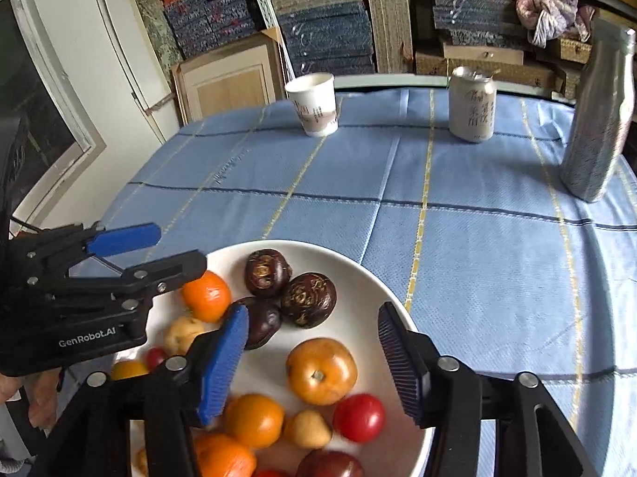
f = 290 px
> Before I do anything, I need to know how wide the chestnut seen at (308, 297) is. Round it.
4 centimetres
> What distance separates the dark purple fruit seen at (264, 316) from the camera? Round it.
21 centimetres
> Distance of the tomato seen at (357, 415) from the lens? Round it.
14 centimetres
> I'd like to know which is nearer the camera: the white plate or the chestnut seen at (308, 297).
the white plate
